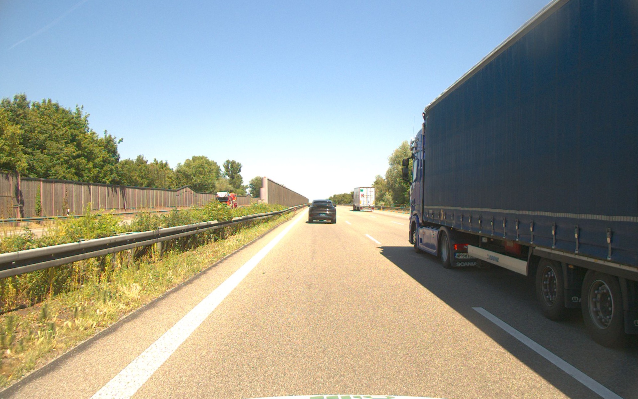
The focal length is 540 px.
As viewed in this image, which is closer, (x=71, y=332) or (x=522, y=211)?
(x=71, y=332)

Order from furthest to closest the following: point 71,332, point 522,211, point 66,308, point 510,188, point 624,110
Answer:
point 510,188 > point 522,211 > point 66,308 > point 71,332 > point 624,110

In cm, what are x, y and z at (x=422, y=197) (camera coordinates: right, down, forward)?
(288, 2, 1577)

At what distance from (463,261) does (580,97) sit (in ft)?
18.6

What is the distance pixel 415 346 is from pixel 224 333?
218 cm

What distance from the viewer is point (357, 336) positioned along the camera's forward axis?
20.1 ft

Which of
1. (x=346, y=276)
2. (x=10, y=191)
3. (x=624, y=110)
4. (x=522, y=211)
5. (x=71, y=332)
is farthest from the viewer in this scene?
(x=10, y=191)

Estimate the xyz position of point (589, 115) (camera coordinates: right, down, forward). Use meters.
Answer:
(3.06, -0.88, 6.18)

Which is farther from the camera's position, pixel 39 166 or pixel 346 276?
pixel 39 166

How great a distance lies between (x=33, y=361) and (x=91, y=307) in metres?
2.40

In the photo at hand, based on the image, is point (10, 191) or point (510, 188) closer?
point (510, 188)

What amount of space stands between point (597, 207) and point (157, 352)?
4961mm

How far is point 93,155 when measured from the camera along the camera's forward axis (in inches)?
2270

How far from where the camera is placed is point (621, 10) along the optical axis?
5.59 m

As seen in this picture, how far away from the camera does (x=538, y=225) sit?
7.63 metres

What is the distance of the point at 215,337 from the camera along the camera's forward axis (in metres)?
6.03

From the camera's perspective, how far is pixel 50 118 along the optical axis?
52.1 m

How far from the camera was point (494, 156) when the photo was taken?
9.40 m

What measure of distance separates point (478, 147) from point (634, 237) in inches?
205

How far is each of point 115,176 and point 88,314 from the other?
58.7 m

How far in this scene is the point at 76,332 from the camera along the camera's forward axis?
20.0ft

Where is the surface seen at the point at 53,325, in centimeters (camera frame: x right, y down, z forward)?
(-305, 138, 605)

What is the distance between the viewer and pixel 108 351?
17.7ft
